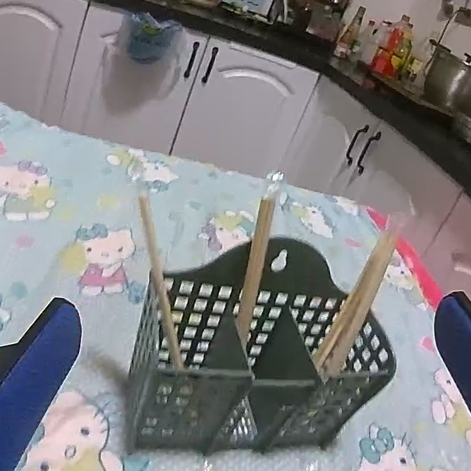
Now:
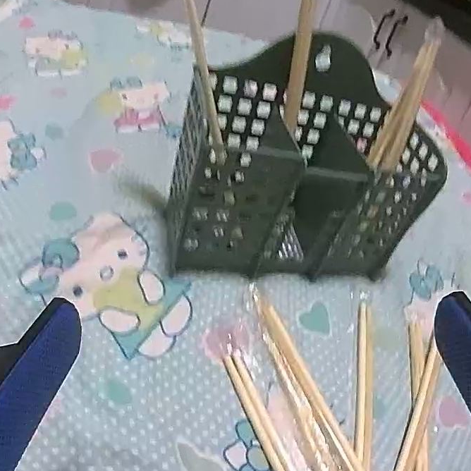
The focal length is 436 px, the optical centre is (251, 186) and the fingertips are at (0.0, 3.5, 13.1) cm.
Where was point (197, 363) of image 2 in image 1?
out of view
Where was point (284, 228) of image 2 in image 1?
[239, 408]
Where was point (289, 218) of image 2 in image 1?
[244, 399]
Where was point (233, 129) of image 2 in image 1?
[188, 323]
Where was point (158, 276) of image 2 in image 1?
[118, 454]
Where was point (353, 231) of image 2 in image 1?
[303, 416]
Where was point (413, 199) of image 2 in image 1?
[361, 393]
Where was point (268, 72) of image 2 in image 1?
[223, 277]
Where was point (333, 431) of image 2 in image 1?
out of view
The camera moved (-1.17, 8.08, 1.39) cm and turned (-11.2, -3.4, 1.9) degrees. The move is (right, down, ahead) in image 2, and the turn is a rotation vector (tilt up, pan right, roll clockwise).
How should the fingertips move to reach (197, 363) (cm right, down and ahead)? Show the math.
In image 1: out of view, so can't triangulate
Depth by eye ≈ 24.0 cm
Right of the camera ≈ -3.2 cm
Down from the camera ≈ 10.4 cm
Offset = (right, down, depth) - fingertips = (-3.2, 10.4, 24.0) - (0.0, 3.5, 13.1) = (-3.2, 6.9, 10.9) cm
Between the fingers? no
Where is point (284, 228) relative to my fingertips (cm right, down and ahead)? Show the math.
In image 1: (239, 408)
Lens distortion: too large to triangulate
Depth by eye ≈ 28.7 cm
Right of the camera = (x - centre x) * depth / focal length = (284 - 251) * 28.7 / 436 = 2.2 cm
Down from the camera = (y - centre y) * depth / focal length = (228 - 186) * 28.7 / 436 = 2.8 cm
Offset = (right, down, depth) - fingertips = (2.2, 2.8, 28.7) - (0.0, 3.5, 13.1) = (2.2, -0.7, 15.6) cm
Between the fingers? no
